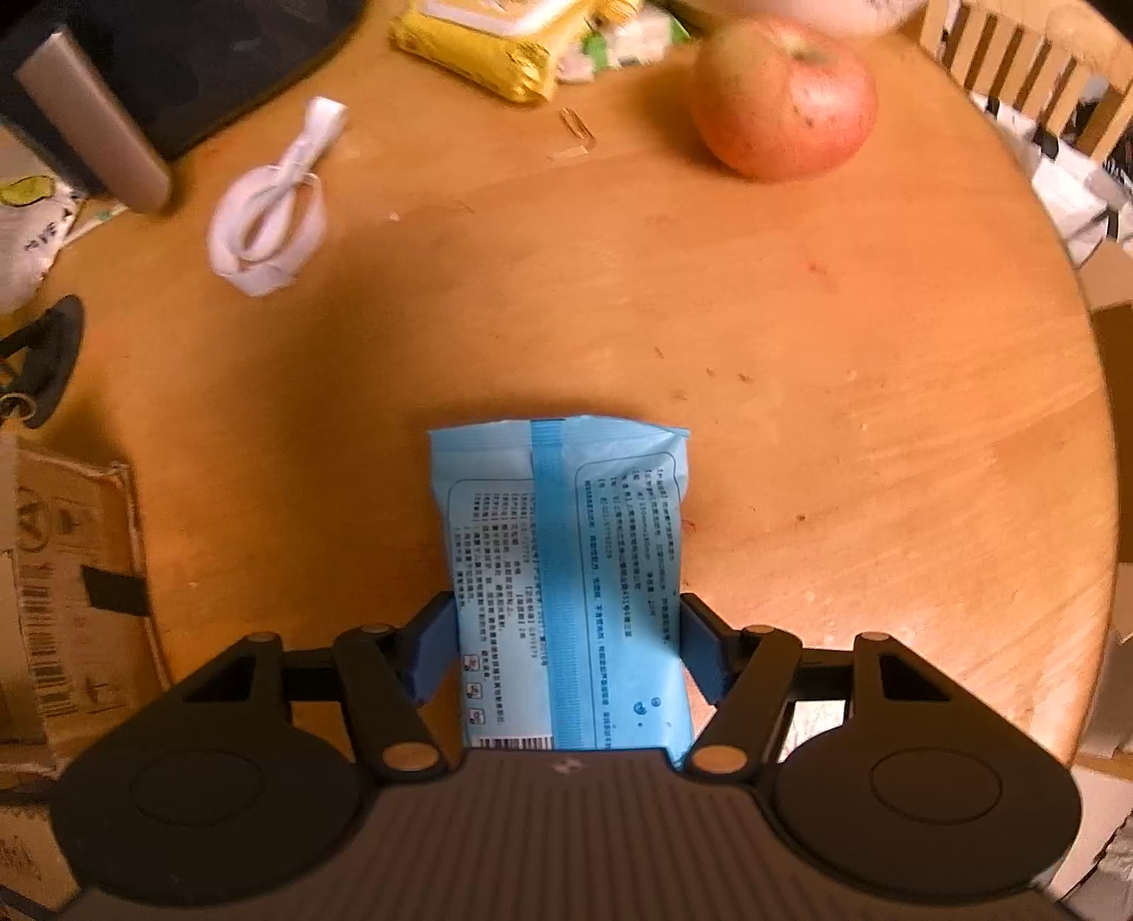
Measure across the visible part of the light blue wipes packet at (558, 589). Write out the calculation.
Real size: about 5.8 cm
Endpoints: (454, 591), (678, 588)
Size in the image = sqrt((678 - 454)^2 + (591 - 588)^2) = 224 px
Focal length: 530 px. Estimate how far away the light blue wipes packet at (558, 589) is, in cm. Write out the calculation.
Distance = focal length * real size / size in the image = 530 * 5.8 / 224 = 13.7 cm
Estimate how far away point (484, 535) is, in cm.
13.5
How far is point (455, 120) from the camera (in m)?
0.21
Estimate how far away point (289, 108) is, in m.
0.22
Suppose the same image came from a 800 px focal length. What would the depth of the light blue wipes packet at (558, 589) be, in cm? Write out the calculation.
Distance = focal length * real size / size in the image = 800 * 5.8 / 224 = 20.7 cm
